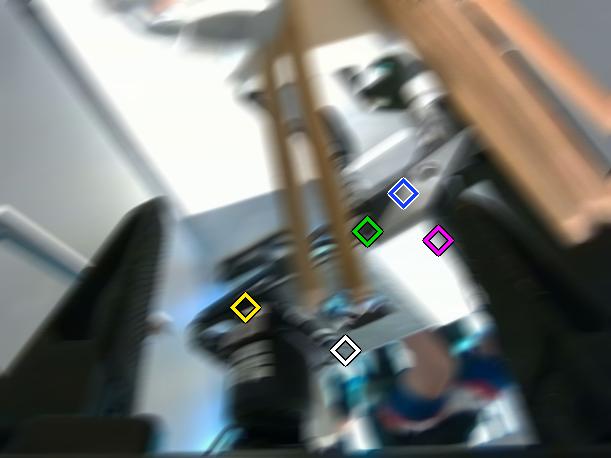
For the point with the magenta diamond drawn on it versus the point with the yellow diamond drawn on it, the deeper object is the point with the yellow diamond drawn on it.
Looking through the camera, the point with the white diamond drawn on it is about 423 millimeters away.
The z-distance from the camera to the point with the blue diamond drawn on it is 341 millimeters.
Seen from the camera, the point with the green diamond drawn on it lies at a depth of 344 millimeters.
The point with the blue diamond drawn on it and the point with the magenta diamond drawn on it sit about 47 millimeters from each other.
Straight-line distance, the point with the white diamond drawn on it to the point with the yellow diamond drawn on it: 115 millimeters.
